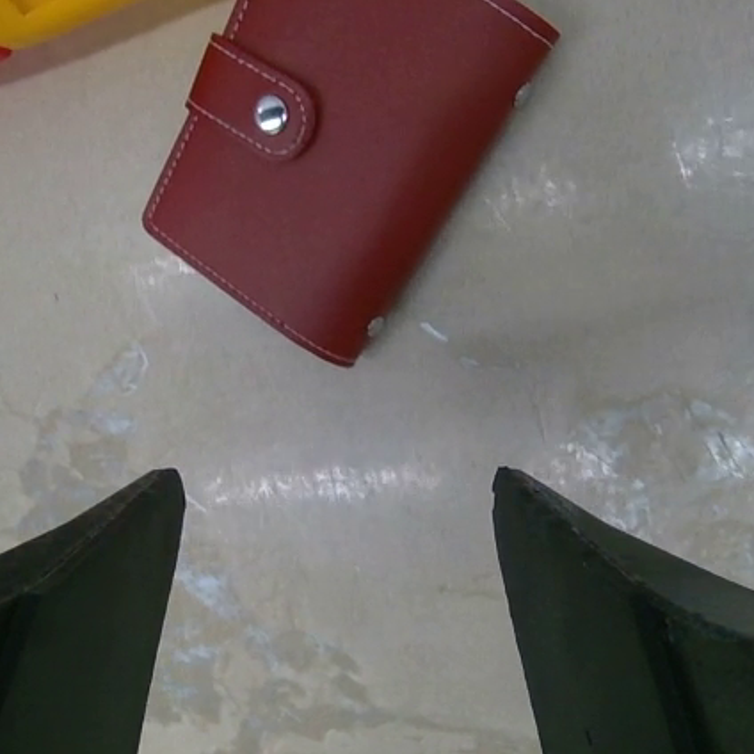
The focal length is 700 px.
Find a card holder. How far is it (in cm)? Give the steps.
Position in the image: (352, 96)
Endpoints: (207, 48), (456, 200)
Span in pixels = sqrt((456 - 207)^2 + (200 - 48)^2) = 292 px
True span: about 7.9 cm
Distance from the camera = focal length * true span / span in pixels = 700 * 7.9 / 292 = 18.9 cm
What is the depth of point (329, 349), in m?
0.205
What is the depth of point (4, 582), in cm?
8.6
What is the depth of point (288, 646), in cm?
26.7
